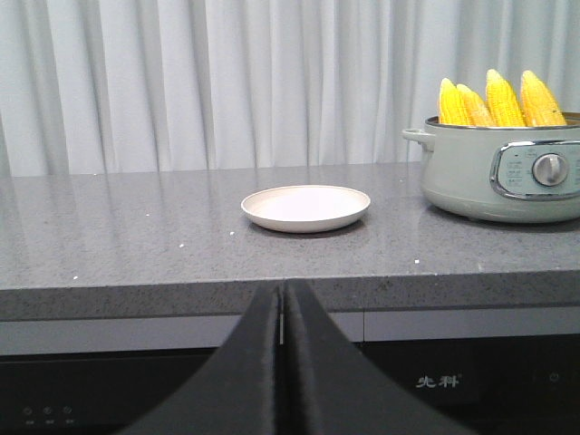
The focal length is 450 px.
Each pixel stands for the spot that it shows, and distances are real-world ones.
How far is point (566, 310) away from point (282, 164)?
70.9cm

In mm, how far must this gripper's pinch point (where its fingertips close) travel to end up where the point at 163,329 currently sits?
428

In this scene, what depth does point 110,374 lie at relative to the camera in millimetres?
526

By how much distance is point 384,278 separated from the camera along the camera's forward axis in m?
0.485

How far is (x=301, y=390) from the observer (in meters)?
0.078

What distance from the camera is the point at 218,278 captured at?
1.625 feet

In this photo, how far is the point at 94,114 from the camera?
109.4cm

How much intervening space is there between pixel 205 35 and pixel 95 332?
74.3 centimetres

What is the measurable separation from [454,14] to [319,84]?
1.064 feet

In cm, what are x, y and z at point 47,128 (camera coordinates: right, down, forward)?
(-57.1, -17.4, 112.5)

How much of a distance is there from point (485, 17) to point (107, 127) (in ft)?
2.995

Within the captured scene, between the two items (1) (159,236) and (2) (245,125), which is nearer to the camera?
(1) (159,236)

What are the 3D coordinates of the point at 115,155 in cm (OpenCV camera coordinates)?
(-40.0, -10.6, 110.9)

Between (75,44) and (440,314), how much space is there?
3.186 feet

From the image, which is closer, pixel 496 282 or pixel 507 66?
pixel 496 282

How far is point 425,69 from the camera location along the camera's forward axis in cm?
103.2

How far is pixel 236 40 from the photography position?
1.029m

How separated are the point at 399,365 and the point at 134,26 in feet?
2.975

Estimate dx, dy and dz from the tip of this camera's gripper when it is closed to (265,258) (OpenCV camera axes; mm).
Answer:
(-16, 42, 421)

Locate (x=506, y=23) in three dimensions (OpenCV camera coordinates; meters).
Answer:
(0.493, -0.382, 0.993)

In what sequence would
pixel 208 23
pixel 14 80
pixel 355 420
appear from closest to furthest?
pixel 355 420 → pixel 208 23 → pixel 14 80

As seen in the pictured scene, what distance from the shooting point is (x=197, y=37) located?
3.424ft

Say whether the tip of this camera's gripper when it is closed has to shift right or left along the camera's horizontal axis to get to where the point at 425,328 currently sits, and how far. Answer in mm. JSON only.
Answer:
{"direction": "right", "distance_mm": 163}

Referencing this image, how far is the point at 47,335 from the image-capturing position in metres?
0.512

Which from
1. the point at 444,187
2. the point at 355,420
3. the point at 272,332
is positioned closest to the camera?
the point at 355,420

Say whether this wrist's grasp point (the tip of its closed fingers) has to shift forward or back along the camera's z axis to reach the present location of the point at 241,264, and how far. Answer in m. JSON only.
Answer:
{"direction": "forward", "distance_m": 0.409}

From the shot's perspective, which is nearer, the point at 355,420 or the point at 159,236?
the point at 355,420
